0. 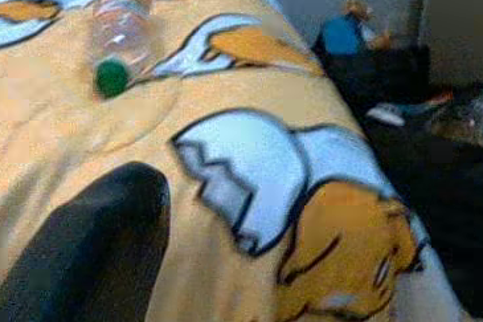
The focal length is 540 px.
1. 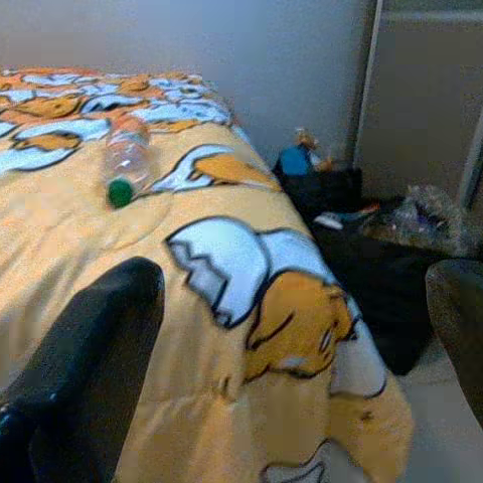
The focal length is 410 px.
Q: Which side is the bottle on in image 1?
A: left
